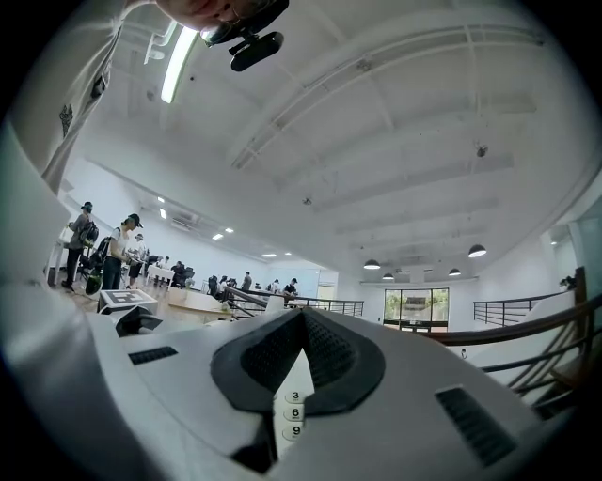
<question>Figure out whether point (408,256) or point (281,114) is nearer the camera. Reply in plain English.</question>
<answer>Pretty sure it's point (281,114).</answer>
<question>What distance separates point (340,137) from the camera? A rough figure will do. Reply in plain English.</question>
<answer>Looks like 212 cm.</answer>
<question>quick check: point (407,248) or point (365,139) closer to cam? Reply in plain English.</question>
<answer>That would be point (365,139).</answer>
